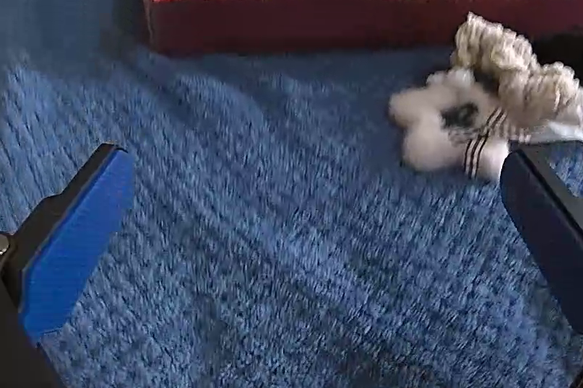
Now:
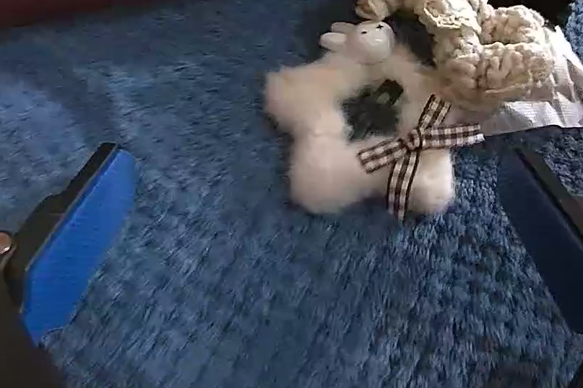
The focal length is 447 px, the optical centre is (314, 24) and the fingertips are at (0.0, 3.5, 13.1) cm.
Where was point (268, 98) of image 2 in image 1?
[391, 105]
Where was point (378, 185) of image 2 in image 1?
[460, 155]
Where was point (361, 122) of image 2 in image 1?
[450, 121]
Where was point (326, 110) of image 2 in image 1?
[428, 113]
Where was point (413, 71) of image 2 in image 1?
[484, 97]
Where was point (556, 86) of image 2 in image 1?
out of view
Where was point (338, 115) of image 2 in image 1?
[435, 116]
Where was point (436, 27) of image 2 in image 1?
[499, 69]
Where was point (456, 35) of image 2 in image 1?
[511, 74]
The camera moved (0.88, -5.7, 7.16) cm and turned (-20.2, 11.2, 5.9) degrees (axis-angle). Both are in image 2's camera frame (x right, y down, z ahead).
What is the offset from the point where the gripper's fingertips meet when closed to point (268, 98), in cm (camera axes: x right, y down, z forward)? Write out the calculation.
In image 1: (391, 105)
Lens distortion: small
Corrected for the turn = (391, 105) rotated by (20.2, -11.2, -5.9) degrees = (302, -58)
Parallax in y = -58 - 98 = -156 px
Pixels from centre = -58 - 24 = -82 px
Depth = (focal length · move down - pixels from centre · move ahead) / parallax = (447 · (-5.7) - (-82) · 7.16) / (-156) = (-2547.9 - (-587.12)) / (-156) = -1960.78 / (-156) = 12.6 cm
Right of the camera = (x - centre x) · depth / focal length = (268 - 314) · 12.6 / 447 = -1.3 cm
Down from the camera = (y - centre y) · depth / focal length = (98 - 24) · 12.6 / 447 = 2.1 cm
Offset = (right, down, depth) - fingertips = (-1.3, 2.1, 12.6) - (0.0, 3.5, 13.1) = (-1.3, -1.4, -0.5) cm
If I closed now, would that point be between the fingertips? maybe
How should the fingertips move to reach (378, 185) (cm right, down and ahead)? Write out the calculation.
In image 1: (460, 155)
Lens distortion: large, but it mostly cancels out here
Corrected for the turn = (460, 155) rotated by (20.2, -11.2, -5.9) degrees = (368, -19)
Parallax in y = -19 - 185 = -204 px
Pixels from centre = -19 - 24 = -43 px
Depth = (focal length · move down - pixels from centre · move ahead) / parallax = (447 · (-5.7) - (-43) · 7.16) / (-204) = (-2547.9 - (-307.88)) / (-204) = -2240.02 / (-204) = 11.0 cm
Right of the camera ≈ 1.7 cm
Down from the camera ≈ 4.2 cm
Offset = (right, down, depth) - fingertips = (1.7, 4.2, 11.0) - (0.0, 3.5, 13.1) = (1.7, 0.7, -2.1) cm
If I closed now, would that point be between the fingertips? yes
